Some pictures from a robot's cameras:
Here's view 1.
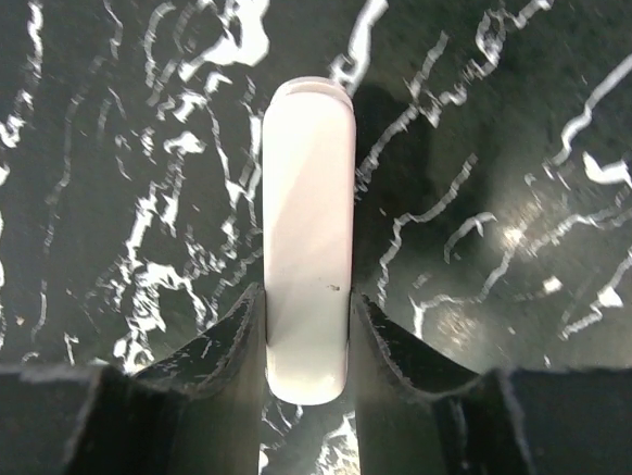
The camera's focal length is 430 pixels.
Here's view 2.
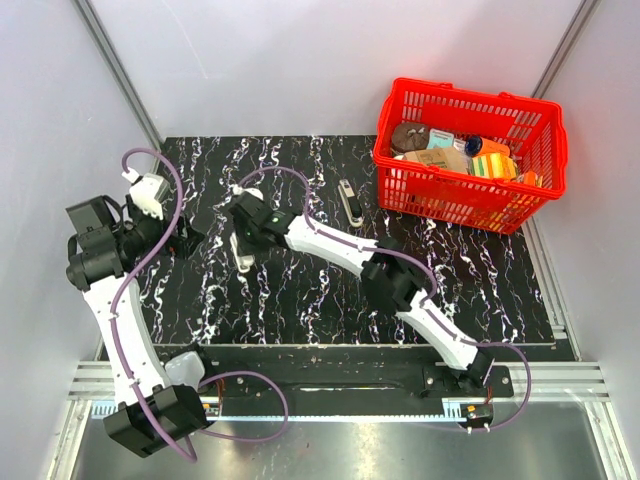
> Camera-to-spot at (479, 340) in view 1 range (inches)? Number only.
7.5
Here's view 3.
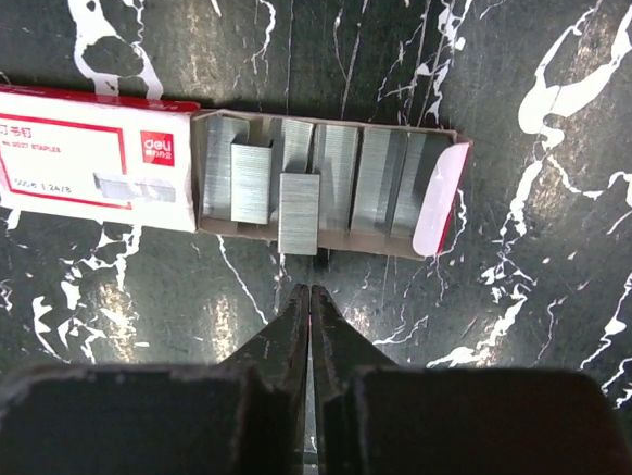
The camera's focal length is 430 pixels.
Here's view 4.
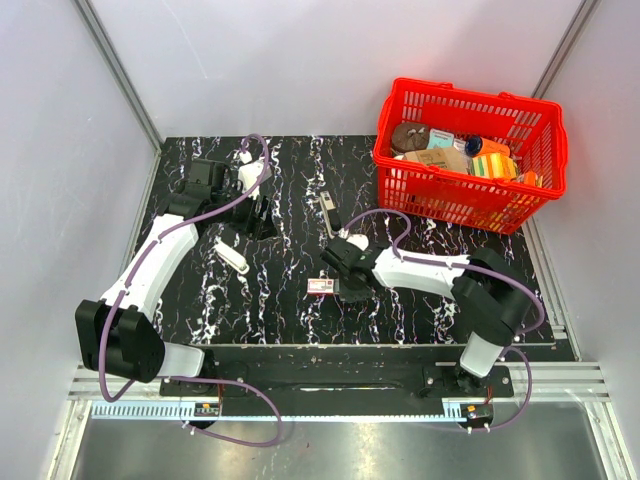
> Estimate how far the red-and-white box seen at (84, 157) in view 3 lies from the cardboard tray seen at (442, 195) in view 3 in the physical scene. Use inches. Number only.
4.3
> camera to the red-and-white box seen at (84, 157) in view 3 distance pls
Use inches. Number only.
5.1
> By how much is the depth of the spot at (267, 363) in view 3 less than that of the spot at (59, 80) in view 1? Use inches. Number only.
6.2
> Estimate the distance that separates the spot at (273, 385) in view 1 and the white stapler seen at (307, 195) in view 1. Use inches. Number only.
2.6
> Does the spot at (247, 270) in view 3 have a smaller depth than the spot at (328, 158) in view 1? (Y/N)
N.
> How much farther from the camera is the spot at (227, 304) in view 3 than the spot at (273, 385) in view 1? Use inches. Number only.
0.9
